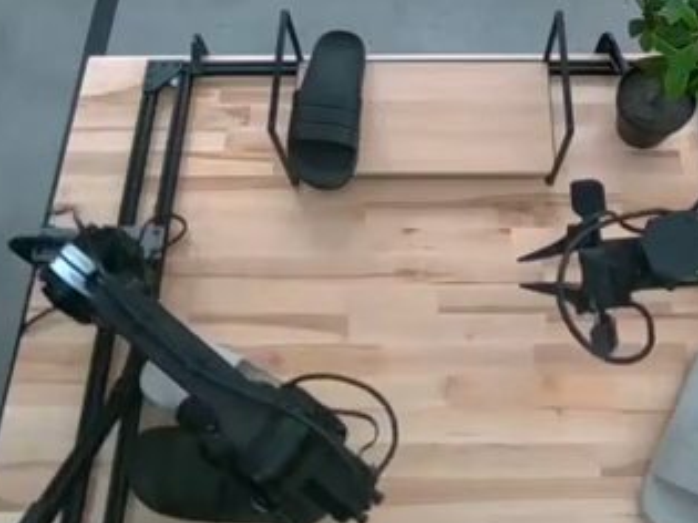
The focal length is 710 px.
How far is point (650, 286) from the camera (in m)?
0.71
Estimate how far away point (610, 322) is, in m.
0.73
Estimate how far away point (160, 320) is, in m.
0.61
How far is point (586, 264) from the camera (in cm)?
68.8
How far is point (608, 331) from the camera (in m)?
0.73
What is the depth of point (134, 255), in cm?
66.8
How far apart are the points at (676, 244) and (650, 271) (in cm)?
8.4
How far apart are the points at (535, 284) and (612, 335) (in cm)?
9.8
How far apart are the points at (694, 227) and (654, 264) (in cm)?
8.7
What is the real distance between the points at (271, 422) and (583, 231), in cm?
36.5
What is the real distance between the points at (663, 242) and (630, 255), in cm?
7.6
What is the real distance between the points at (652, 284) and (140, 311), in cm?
49.0
